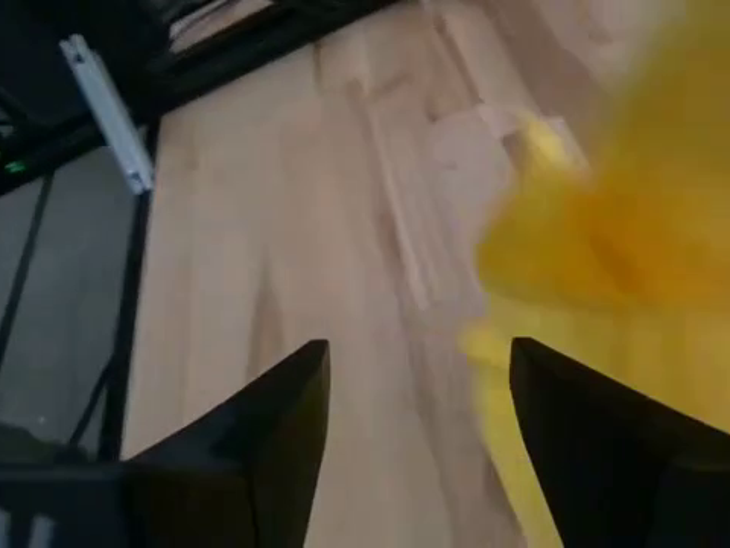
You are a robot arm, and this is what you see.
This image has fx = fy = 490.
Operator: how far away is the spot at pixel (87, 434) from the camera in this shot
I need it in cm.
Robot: Its depth is about 36.1 cm.
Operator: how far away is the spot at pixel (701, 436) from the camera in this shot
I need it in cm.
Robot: Its depth is about 6.3 cm.
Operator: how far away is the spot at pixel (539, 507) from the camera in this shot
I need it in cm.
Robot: Its depth is about 23.1 cm.
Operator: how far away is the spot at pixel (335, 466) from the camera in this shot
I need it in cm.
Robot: Its depth is about 28.0 cm.
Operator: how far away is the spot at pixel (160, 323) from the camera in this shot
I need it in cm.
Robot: Its depth is about 39.2 cm.
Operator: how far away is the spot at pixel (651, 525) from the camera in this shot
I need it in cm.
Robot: Its depth is about 5.9 cm.
